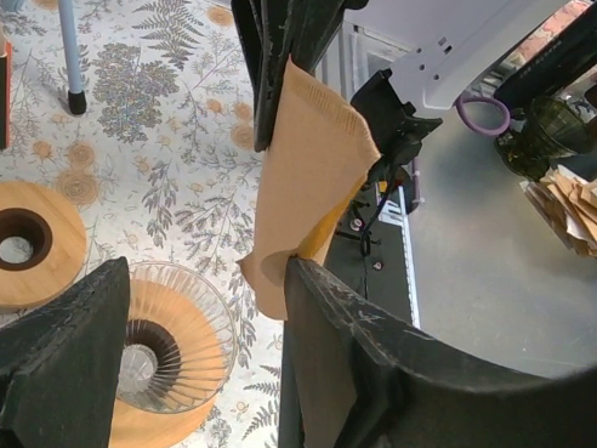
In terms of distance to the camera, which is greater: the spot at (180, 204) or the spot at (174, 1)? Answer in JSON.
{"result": "spot at (174, 1)"}
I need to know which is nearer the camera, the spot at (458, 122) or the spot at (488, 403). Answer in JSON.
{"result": "spot at (488, 403)"}
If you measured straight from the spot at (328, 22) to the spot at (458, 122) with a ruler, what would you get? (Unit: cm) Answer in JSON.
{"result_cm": 71}
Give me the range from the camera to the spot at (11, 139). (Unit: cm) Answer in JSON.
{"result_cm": 49}
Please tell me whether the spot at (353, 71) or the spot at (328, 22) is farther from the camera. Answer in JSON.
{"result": "spot at (353, 71)"}
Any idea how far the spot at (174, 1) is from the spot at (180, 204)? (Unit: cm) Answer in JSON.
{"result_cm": 33}
